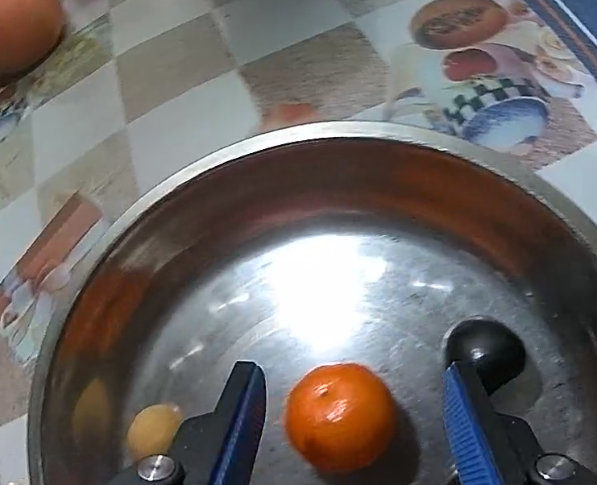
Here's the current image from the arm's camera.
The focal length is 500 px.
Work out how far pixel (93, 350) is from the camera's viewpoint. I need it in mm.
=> About 189 millimetres from the camera.
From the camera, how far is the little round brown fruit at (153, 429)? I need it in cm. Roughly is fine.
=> It's 17 centimetres away.
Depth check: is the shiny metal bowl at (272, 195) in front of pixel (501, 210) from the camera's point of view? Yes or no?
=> no
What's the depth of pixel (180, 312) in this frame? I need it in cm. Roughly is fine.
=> Looks like 20 centimetres.
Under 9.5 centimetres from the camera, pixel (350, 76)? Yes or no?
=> no
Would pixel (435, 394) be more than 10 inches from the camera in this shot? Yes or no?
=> no
